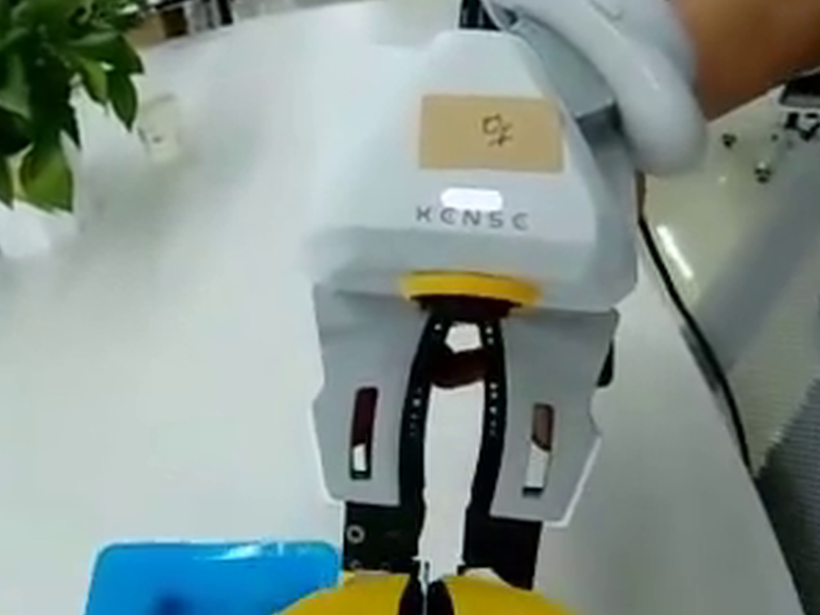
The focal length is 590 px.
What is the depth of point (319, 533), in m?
0.296
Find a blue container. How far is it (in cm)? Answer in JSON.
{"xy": [178, 613], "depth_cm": 25.6}
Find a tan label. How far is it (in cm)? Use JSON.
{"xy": [469, 131], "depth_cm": 10.0}
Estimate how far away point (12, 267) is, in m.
0.557
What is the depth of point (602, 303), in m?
0.120
